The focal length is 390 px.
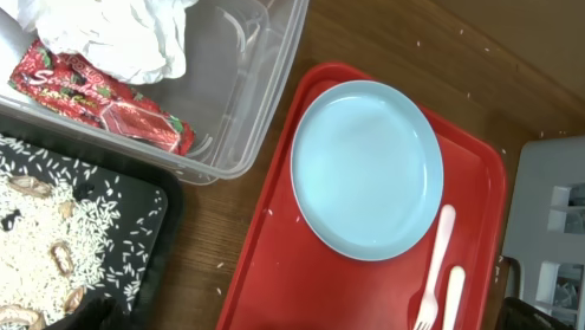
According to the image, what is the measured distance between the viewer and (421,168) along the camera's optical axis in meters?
0.43

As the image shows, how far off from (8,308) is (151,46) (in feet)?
0.72

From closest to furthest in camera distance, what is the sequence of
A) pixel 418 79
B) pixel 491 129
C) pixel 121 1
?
pixel 121 1 < pixel 418 79 < pixel 491 129

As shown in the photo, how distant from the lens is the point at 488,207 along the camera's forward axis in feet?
1.52

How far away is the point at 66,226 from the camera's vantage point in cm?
30.2

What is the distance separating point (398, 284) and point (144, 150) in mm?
291

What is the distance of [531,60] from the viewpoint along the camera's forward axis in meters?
0.53

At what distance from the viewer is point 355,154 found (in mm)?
402

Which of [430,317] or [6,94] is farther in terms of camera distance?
[430,317]

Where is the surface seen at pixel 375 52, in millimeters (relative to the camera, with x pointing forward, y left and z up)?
(435, -94, 127)

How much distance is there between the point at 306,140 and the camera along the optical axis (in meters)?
0.38

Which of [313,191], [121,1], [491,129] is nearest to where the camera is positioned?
[121,1]

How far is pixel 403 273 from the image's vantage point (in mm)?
409

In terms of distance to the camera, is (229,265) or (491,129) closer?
(229,265)

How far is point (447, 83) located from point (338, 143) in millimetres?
180

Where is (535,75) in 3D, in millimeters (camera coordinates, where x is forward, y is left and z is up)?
(534, -349, 129)

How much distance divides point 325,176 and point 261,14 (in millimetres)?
169

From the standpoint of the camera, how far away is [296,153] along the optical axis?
1.214ft

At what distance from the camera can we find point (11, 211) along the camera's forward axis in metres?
0.29

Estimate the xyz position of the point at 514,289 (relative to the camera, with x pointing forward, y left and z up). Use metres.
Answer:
(0.447, -0.272, -0.152)

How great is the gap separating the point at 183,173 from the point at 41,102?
11.5 centimetres

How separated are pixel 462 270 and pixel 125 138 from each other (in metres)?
0.38

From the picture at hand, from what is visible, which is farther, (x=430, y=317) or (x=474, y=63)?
(x=474, y=63)
